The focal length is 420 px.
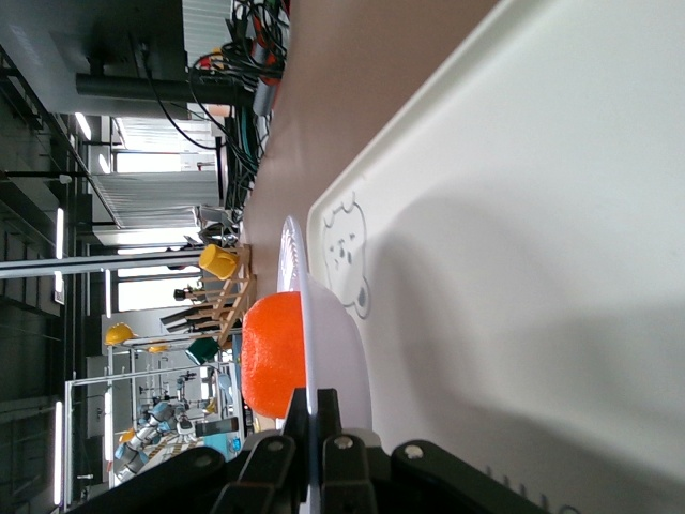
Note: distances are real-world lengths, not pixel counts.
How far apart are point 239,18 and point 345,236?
0.534 m

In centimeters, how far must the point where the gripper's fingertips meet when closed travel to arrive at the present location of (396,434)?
13.6

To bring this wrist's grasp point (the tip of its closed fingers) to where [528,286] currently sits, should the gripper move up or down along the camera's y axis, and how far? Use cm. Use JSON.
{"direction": "up", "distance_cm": 4.9}

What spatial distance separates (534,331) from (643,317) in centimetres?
4.3

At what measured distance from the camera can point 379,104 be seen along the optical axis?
0.283m

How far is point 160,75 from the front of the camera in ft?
2.711

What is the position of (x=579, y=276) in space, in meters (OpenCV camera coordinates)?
(0.077, 0.006, 0.136)

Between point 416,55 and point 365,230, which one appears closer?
point 416,55

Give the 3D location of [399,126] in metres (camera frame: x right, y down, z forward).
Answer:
(0.031, -0.074, 0.233)

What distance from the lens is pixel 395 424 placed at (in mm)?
279

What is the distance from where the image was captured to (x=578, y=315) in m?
0.137

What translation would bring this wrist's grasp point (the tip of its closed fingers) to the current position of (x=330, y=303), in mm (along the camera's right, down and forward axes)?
(4, -39, 29)

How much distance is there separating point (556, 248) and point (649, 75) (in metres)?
0.058

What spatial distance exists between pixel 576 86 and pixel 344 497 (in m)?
0.137

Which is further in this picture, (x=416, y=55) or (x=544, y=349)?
(x=416, y=55)

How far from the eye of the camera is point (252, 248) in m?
1.014

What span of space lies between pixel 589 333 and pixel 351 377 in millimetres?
93

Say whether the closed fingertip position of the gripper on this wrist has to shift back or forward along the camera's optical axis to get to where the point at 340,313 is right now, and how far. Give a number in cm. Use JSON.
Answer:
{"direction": "forward", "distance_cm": 3.1}

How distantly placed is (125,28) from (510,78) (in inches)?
31.62

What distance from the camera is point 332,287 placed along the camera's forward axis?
39.7 centimetres

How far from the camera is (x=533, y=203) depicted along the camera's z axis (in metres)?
0.153

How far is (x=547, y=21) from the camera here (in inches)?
5.54

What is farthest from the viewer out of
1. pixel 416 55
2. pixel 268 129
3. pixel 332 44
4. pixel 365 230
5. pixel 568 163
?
pixel 268 129

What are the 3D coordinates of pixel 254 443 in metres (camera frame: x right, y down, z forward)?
(-0.028, 0.057, 0.127)

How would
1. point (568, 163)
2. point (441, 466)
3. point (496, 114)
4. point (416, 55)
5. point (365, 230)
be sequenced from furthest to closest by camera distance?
point (365, 230), point (416, 55), point (496, 114), point (568, 163), point (441, 466)

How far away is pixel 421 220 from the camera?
0.231 metres

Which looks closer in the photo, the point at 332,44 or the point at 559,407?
the point at 559,407
